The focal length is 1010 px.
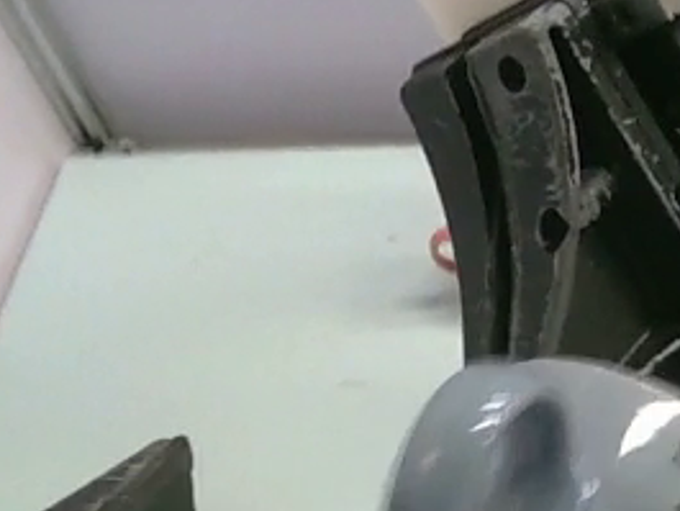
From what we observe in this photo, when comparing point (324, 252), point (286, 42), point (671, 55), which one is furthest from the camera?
point (286, 42)

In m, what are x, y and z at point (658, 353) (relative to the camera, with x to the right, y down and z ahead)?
(0.071, 0.022, 0.217)

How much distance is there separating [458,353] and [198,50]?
14.83 inches

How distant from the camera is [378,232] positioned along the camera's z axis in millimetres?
837

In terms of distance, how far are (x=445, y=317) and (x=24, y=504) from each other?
0.338 metres

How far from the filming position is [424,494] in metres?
0.139

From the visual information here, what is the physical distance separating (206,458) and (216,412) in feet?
0.129

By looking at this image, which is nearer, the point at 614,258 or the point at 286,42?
the point at 614,258

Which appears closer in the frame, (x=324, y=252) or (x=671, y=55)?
(x=671, y=55)

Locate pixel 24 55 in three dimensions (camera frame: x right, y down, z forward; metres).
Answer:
(-0.272, -0.172, 0.931)

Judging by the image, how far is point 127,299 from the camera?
85.4cm

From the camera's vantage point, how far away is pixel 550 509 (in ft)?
0.506

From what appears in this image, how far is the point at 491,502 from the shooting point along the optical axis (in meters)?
0.144

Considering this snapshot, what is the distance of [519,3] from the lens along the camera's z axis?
22.2cm

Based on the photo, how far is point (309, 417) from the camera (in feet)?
2.421

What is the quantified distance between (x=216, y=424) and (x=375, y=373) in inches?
4.88

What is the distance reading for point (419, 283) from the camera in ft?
2.602

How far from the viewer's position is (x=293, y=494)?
27.61 inches

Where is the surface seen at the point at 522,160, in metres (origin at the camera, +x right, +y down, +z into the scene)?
(0.038, -0.020, 0.210)

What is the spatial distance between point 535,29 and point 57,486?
640mm

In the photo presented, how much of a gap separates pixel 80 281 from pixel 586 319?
2.351 feet

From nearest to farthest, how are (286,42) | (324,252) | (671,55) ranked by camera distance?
(671,55)
(324,252)
(286,42)
